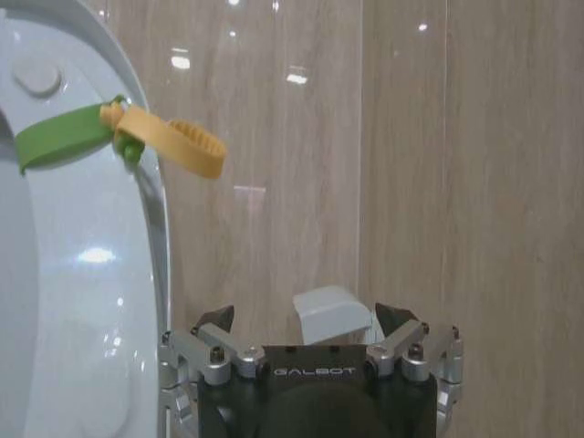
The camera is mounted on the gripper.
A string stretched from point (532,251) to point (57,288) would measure 38 centimetres.
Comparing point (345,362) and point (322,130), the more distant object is point (322,130).
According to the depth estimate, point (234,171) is 57 centimetres from the camera.
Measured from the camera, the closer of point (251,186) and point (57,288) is point (57,288).
